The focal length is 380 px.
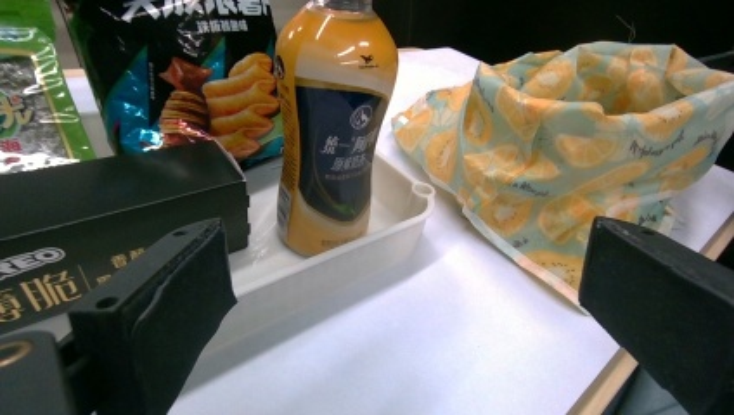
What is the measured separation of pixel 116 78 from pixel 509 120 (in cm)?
24.5

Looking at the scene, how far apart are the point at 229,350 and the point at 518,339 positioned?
6.32 inches

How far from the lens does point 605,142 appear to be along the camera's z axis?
223mm

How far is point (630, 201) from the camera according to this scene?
26.1cm

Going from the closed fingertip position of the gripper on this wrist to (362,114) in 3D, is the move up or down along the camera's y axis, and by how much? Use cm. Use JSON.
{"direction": "up", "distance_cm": 5.1}

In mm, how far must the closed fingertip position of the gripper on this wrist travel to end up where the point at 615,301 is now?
56

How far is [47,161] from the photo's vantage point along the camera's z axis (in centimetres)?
22.9

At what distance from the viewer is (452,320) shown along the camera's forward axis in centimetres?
22.2

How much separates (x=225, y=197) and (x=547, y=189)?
0.20m

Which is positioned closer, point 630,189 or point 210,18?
point 210,18

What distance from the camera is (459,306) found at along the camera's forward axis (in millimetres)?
231

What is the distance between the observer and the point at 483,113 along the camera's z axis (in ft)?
0.88

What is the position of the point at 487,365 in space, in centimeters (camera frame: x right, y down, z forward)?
(6.6, 8.6, 20.2)

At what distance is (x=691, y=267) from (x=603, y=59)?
0.35 m

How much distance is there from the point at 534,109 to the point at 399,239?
11.6 centimetres

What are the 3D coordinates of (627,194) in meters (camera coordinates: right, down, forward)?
(0.181, -0.009, 0.257)

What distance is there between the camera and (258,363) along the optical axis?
18.5 centimetres

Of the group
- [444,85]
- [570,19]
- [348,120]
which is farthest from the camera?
[570,19]

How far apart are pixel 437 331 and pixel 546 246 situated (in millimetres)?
109

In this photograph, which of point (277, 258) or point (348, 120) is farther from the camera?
point (277, 258)

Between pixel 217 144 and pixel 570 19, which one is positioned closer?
pixel 217 144

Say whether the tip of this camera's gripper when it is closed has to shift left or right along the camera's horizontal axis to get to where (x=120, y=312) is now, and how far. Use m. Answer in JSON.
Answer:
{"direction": "left", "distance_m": 0.047}

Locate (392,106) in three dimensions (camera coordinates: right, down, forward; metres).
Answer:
(0.032, -0.124, 0.460)

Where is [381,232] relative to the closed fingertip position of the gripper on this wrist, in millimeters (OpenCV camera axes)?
(-2, 8, 102)

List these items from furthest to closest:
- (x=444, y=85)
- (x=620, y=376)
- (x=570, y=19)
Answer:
1. (x=570, y=19)
2. (x=444, y=85)
3. (x=620, y=376)

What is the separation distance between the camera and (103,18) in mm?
210

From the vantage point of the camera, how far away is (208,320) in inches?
3.16
